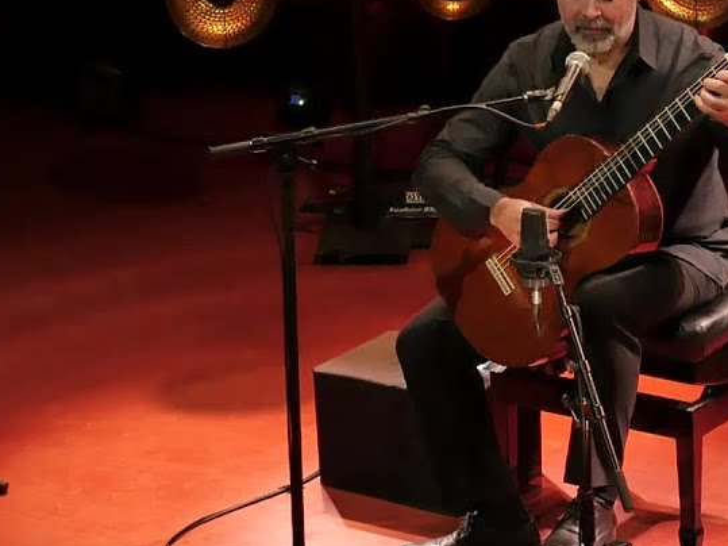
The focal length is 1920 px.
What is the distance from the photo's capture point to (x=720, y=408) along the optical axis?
4.45 metres

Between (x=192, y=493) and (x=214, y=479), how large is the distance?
4.2 inches

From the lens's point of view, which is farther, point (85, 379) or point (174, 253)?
point (174, 253)

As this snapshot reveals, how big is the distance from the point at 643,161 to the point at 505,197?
1.21 feet

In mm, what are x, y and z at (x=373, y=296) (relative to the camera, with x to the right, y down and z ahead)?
(33, 80, 6577)

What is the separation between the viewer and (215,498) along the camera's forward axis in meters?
4.91

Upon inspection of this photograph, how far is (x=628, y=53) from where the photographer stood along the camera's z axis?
4.40 metres

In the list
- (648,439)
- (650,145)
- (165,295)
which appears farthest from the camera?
(165,295)

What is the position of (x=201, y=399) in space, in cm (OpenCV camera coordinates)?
(-47, 36, 563)

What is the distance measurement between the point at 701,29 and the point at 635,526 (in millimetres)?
2497

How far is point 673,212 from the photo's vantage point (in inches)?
174

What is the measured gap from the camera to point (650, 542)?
4.51m

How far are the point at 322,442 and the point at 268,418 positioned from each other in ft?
1.79

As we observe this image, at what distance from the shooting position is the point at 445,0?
22.4 feet

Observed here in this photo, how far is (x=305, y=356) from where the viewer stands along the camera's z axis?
594cm

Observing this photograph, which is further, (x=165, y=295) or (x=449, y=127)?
(x=165, y=295)

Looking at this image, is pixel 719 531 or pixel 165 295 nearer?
pixel 719 531

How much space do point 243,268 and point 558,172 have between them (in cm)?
288

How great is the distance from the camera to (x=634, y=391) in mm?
4357

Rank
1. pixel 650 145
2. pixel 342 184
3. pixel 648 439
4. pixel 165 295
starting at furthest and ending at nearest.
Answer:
1. pixel 342 184
2. pixel 165 295
3. pixel 648 439
4. pixel 650 145

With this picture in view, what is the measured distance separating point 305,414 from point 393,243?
1.64 meters

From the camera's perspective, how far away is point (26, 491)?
198 inches

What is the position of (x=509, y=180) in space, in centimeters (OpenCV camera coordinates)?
(62, -39, 809)
